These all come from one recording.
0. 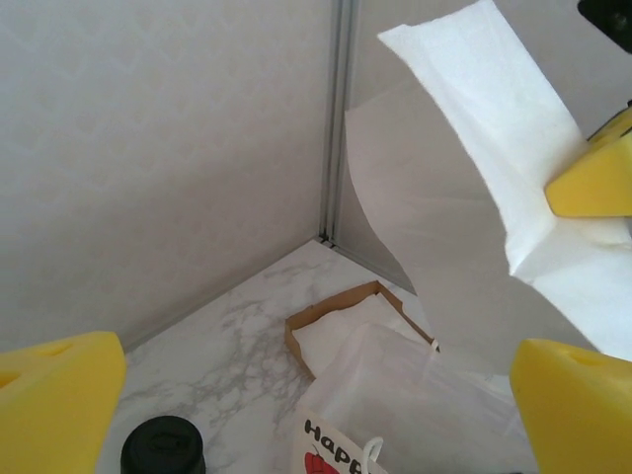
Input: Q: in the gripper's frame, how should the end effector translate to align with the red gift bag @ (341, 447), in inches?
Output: Correction is 0.6 inches to the right and 7.6 inches down.
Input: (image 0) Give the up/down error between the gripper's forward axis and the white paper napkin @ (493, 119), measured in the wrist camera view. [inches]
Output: Looks like 1.4 inches up.
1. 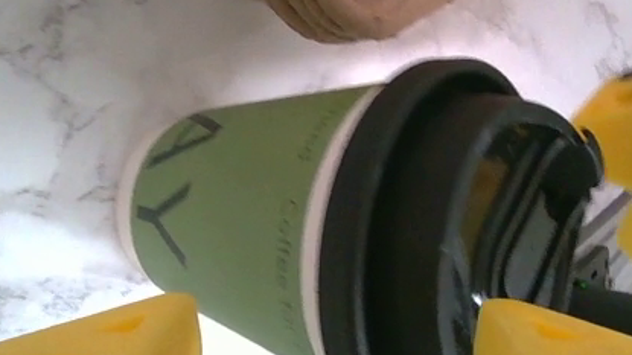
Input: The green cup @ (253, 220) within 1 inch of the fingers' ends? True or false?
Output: False.
